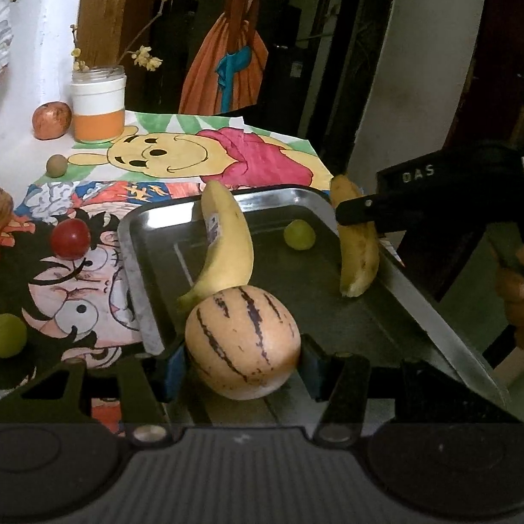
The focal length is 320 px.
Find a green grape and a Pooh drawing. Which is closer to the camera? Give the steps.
Green grape: pixel (300, 235), depth ≈ 25.6 cm
Pooh drawing: pixel (197, 157), depth ≈ 40.6 cm
Depths: 25.6 < 40.6
Closer: green grape
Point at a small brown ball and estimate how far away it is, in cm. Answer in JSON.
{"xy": [57, 166], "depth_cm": 30.6}
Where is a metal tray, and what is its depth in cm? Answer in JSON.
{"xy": [137, 268], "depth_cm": 21.0}
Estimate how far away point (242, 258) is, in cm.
21.1
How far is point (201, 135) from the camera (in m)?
0.46
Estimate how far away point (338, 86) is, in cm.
201.3
